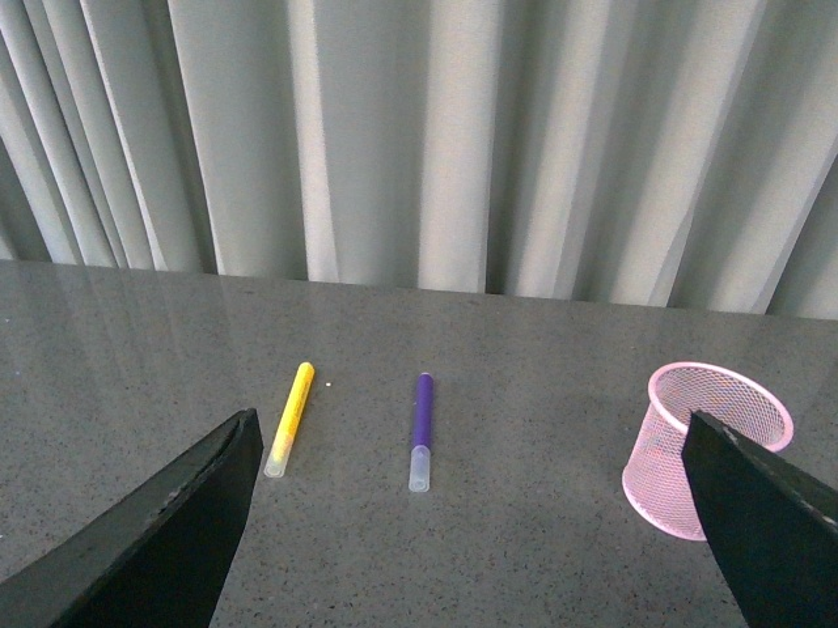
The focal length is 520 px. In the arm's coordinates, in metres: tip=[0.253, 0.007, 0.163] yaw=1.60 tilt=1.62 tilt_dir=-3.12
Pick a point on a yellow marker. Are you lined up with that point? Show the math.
Yellow marker: pixel (290, 419)
Going straight down, the gripper lands: below the picture
Gap right in the picture ~ -0.111 m
Gap up in the picture ~ 0.276 m
Picture right, in the arm's axes = (cos(yaw), sin(yaw)) = (cos(1.60), sin(1.60)) = (-0.029, 1.000)
Picture up, in the arm's axes = (-sin(yaw), cos(yaw)) = (-1.000, -0.029)
Move = gap right * picture right + gap up * picture up = -0.111 * (-0.029, 1.000) + 0.276 * (-1.000, -0.029) = (-0.273, -0.119) m
New position = tip + move = (0.253, 0.007) + (-0.273, -0.119) = (-0.020, -0.112) m
Length of the move = sqrt((-0.273)**2 + (-0.119)**2) = 0.298 m
Lined up (within 0.02 m)? 0.298 >= 0.02, so no
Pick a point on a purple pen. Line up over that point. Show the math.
Purple pen: pixel (419, 429)
Going straight down, the gripper lands: below the picture
Gap right in the picture ~ -0.001 m
Gap up in the picture ~ 0.272 m
Picture right, in the arm's axes = (cos(yaw), sin(yaw)) = (cos(1.60), sin(1.60)) = (-0.029, 1.000)
Picture up, in the arm's axes = (-sin(yaw), cos(yaw)) = (-1.000, -0.029)
Move = gap right * picture right + gap up * picture up = -0.001 * (-0.029, 1.000) + 0.272 * (-1.000, -0.029) = (-0.272, -0.009) m
New position = tip + move = (0.253, 0.007) + (-0.272, -0.009) = (-0.019, -0.002) m
Length of the move = sqrt((-0.272)**2 + (-0.009)**2) = 0.272 m
Lined up to begin with (within 0.02 m)? 0.272 >= 0.02, so no
